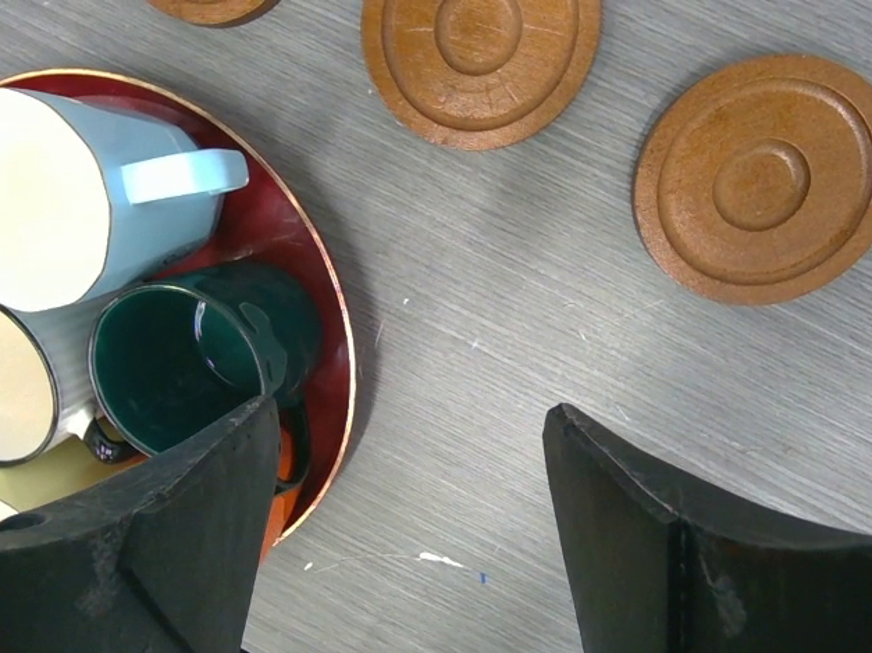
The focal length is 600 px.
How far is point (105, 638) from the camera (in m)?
0.068
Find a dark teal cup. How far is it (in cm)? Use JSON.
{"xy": [206, 341], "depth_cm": 33.5}
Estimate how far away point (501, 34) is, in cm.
27.5
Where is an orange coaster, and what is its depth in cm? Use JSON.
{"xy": [480, 63], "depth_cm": 28.0}
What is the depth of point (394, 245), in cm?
32.1
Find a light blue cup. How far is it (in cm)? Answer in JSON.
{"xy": [75, 188], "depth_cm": 22.0}
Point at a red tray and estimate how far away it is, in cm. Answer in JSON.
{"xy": [267, 232], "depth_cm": 32.6}
